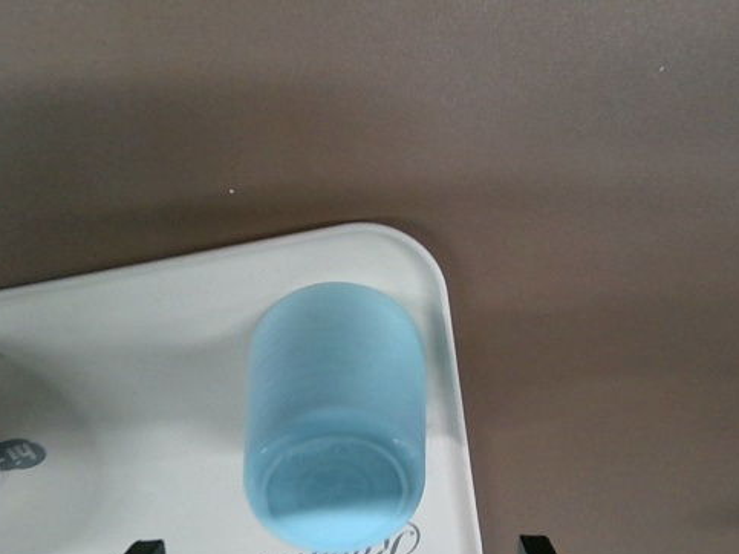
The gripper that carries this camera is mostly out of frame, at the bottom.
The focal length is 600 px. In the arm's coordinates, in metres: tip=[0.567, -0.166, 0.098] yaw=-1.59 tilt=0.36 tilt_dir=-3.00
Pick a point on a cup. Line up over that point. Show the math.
Cup: at (335, 430)
Spot straight below the gripper: (345, 521)
Offset right in the image ≈ -0.002 m
Offset up in the image ≈ 0.029 m
Image right, in the arm's axes = (cos(yaw), sin(yaw)) = (cos(-1.59), sin(-1.59)) = (-0.019, -1.000)
Image up, in the arm's axes = (-sin(yaw), cos(yaw)) = (1.000, -0.019)
Move = offset right × image right + offset up × image up = -0.002 × (-0.019, -1.000) + 0.029 × (1.000, -0.019) = (0.029, 0.001) m
Goal = tip + move = (0.567, -0.166) + (0.029, 0.001) = (0.596, -0.165) m
Distance to move = √(0.029² + 0.001²) = 0.029 m
Already lined up (within 0.02 m)? 0.029 ≥ 0.02, so no
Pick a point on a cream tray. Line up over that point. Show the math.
Cream tray: at (117, 394)
Spot straight below the gripper: (345, 521)
Offset right in the image ≈ -0.098 m
Offset up in the image ≈ -0.008 m (as if seen from straight overhead; perspective puts the point's pixel above the landing spot)
Image right, in the arm's axes = (cos(yaw), sin(yaw)) = (cos(-1.59), sin(-1.59)) = (-0.019, -1.000)
Image up, in the arm's axes = (-sin(yaw), cos(yaw)) = (1.000, -0.019)
Move = offset right × image right + offset up × image up = -0.098 × (-0.019, -1.000) + (-0.008) × (1.000, -0.019) = (-0.006, 0.098) m
Goal = tip + move = (0.567, -0.166) + (-0.006, 0.098) = (0.561, -0.068) m
Distance to move = √((-0.006)² + 0.098²) = 0.098 m
Already lined up (within 0.02 m)? 0.098 ≥ 0.02, so no
